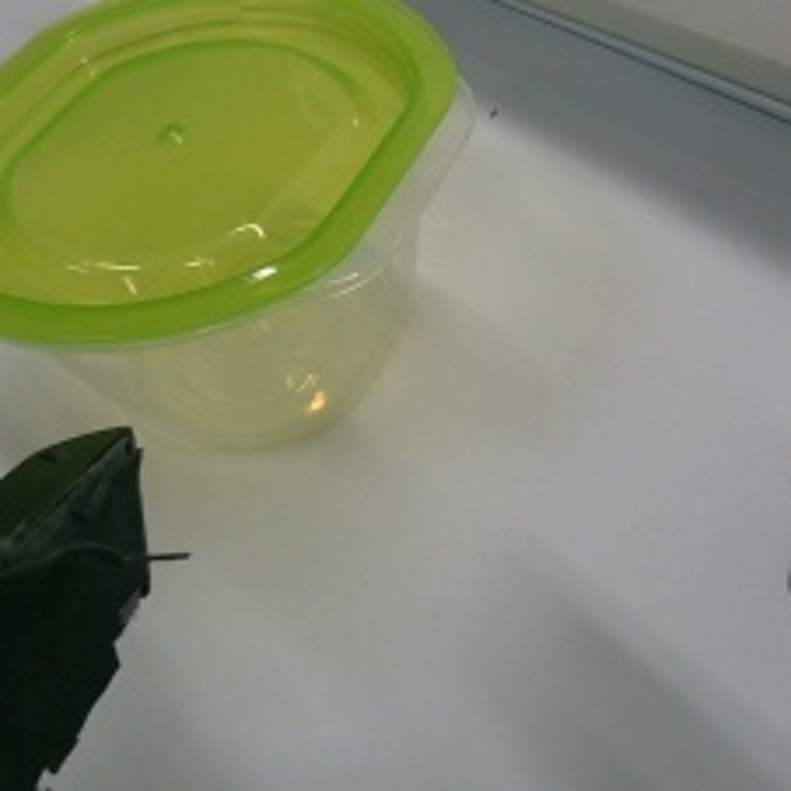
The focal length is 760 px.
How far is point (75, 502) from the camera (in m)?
0.08
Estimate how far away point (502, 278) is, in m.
0.19
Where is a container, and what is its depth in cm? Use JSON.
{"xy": [155, 204], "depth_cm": 14.0}
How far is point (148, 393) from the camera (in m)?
0.19
